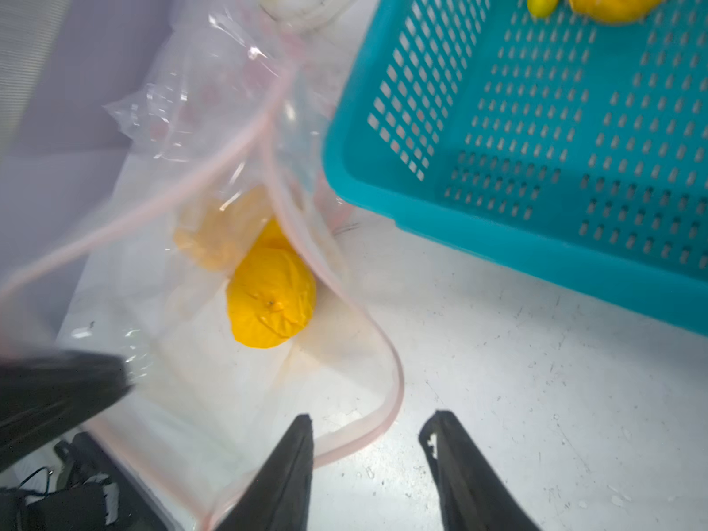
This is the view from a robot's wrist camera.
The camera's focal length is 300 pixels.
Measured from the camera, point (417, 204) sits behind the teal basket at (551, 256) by 30 mm.
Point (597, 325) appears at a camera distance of 187 mm.
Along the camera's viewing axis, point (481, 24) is 244 mm out.
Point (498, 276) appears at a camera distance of 220 mm.
